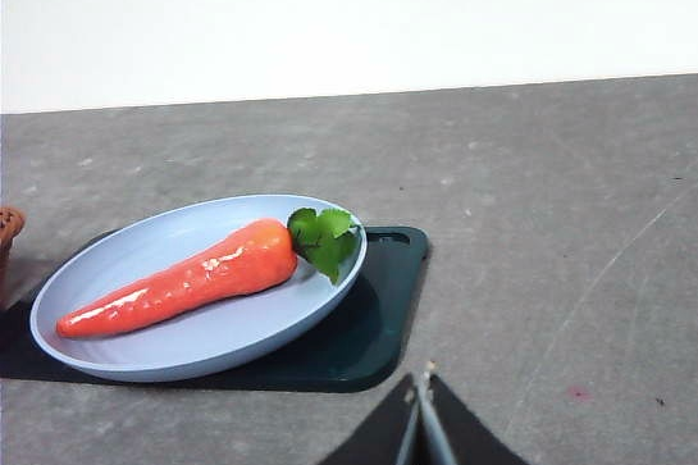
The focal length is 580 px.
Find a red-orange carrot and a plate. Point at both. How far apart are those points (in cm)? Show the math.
Red-orange carrot: pixel (254, 259), depth: about 34.7 cm
Plate: pixel (214, 337), depth: about 33.4 cm
Offset across the image: about 4.9 cm
Depth offset = 34.7 - 33.4 = 1.3 cm
Total distance = sqrt(offset across the image^2 + depth offset^2) = sqrt(4.9^2 + 1.3^2) = 5.1 cm
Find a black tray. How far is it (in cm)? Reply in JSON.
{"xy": [349, 352], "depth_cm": 31.4}
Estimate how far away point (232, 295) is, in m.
0.355
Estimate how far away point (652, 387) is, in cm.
27.8
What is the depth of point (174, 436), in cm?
28.6
